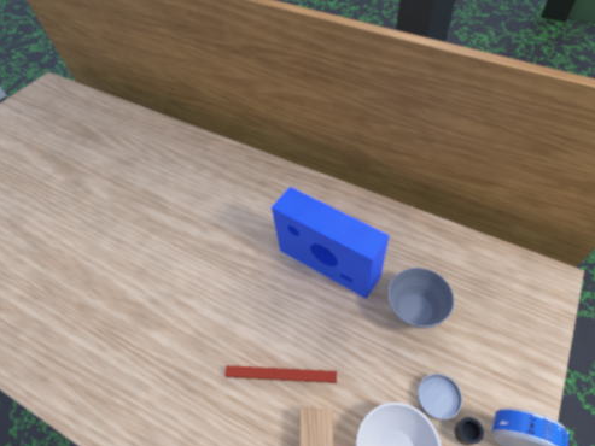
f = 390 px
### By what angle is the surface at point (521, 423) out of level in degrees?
About 32 deg

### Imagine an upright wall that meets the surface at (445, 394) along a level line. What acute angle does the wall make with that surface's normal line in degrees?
About 0 deg

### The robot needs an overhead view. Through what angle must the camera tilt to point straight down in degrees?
About 37 deg

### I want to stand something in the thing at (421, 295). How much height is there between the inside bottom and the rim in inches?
About 1.9 inches

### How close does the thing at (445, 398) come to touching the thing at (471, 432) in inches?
About 0.3 inches

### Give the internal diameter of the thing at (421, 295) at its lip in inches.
About 3.8 inches

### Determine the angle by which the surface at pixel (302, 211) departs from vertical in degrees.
About 90 deg

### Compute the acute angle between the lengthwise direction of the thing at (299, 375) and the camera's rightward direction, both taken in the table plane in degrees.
About 5 deg

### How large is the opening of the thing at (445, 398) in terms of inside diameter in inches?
About 2.3 inches

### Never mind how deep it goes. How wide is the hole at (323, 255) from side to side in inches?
About 2.1 inches

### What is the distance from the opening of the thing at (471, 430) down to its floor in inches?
About 0.8 inches

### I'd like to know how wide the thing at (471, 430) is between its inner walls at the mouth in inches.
About 0.9 inches

